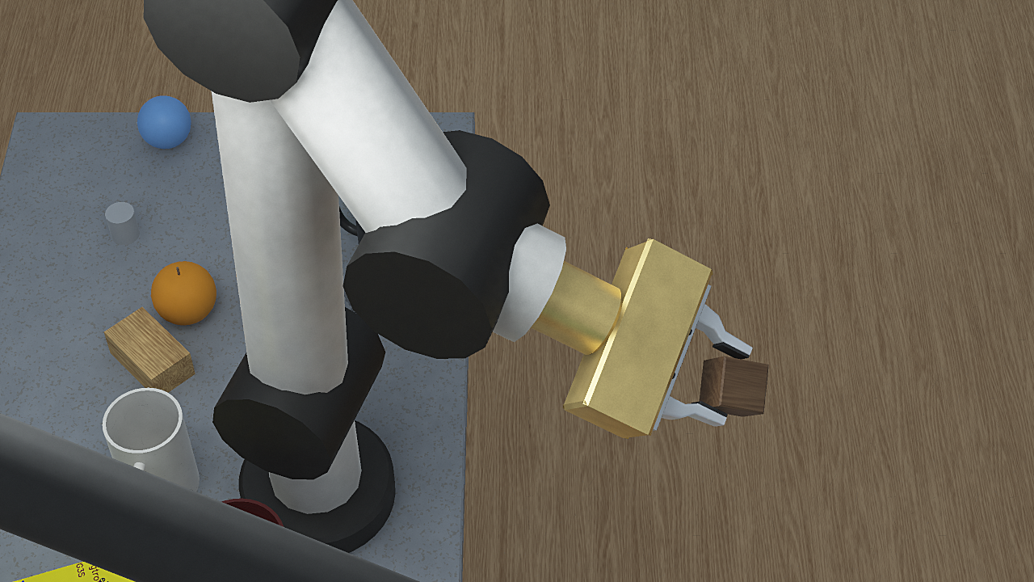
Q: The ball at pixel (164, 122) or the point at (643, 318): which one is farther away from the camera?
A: That would be the ball at pixel (164, 122).
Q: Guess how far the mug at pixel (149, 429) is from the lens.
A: That's 1.60 m.
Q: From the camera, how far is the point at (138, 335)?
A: 1.68 m.
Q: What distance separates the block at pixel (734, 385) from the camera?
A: Around 1.24 m.
